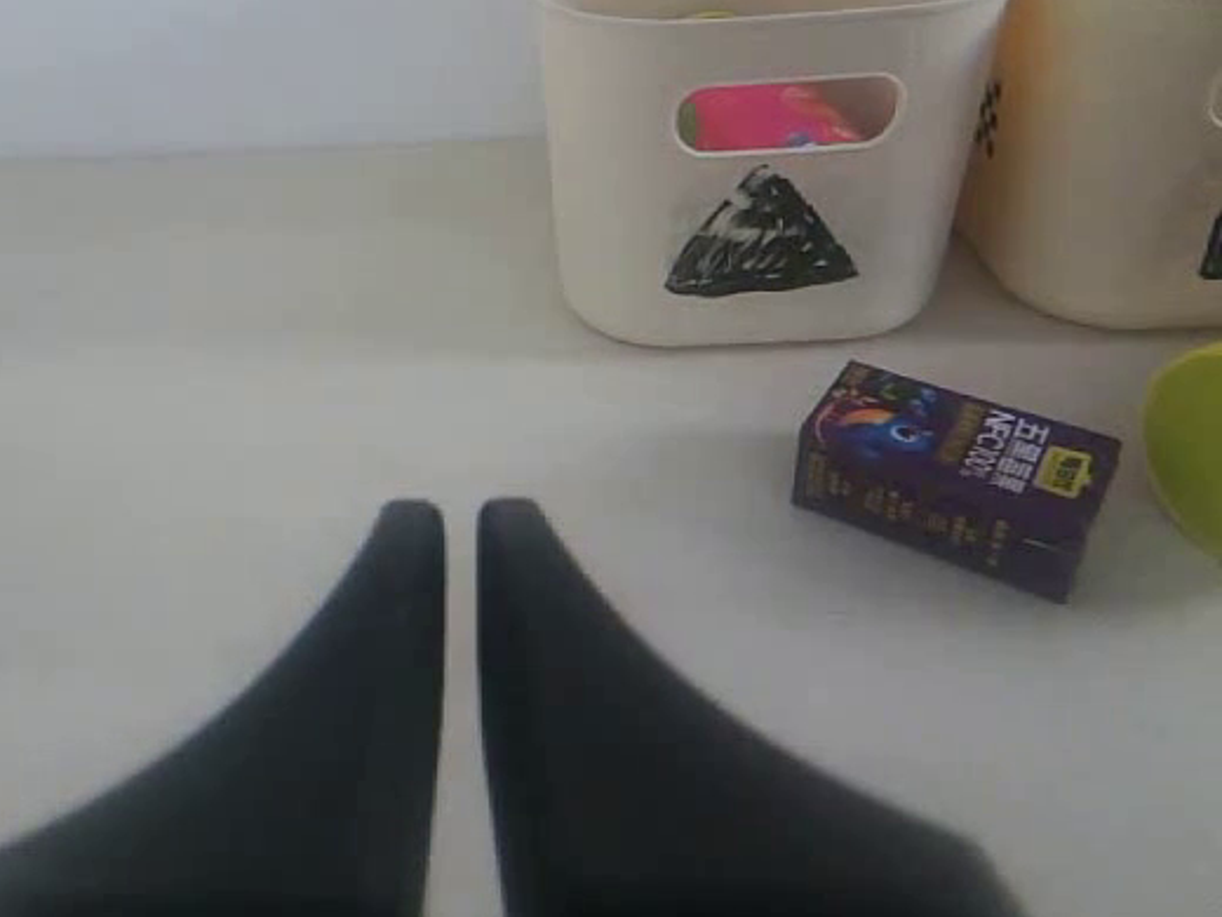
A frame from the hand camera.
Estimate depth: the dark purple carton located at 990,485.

approx. 0.357 m

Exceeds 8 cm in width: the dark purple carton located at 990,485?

no

